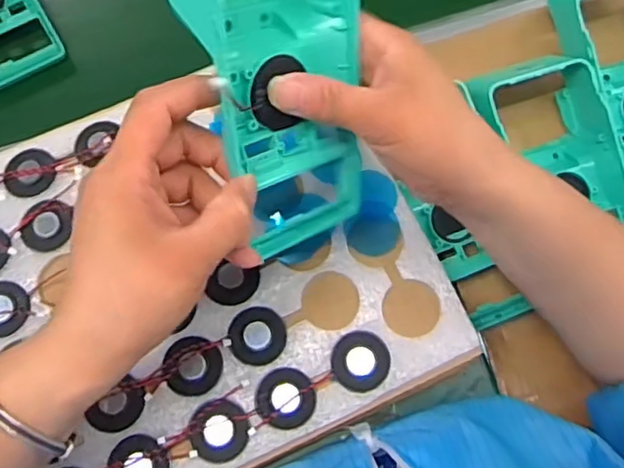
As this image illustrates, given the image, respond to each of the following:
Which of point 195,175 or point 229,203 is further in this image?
point 195,175

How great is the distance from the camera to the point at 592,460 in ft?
1.041

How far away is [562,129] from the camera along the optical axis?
19.26 inches

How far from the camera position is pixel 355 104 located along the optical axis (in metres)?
0.293

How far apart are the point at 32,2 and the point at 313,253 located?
350mm

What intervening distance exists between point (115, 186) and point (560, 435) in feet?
0.879

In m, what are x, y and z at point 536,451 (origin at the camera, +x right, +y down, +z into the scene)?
(0.122, 0.118, 0.335)

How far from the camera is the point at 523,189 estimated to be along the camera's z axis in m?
0.297

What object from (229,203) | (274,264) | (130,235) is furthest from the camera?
(274,264)

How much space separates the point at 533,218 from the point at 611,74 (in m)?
0.276

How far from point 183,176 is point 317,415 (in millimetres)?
157

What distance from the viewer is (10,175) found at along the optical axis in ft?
1.315

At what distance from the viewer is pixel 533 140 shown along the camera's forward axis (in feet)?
1.632

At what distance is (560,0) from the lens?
486mm

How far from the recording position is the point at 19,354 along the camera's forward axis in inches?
10.10

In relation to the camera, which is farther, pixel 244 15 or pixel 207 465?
pixel 207 465

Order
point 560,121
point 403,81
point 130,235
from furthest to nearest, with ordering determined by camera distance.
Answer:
point 560,121
point 403,81
point 130,235

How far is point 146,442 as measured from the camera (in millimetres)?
348

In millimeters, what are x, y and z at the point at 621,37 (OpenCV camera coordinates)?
(261, -166, 520)

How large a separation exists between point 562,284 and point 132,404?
0.821ft

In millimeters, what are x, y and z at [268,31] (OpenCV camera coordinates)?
(-22, -100, 306)

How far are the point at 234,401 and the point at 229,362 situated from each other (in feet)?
0.073

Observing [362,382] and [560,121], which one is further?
[560,121]
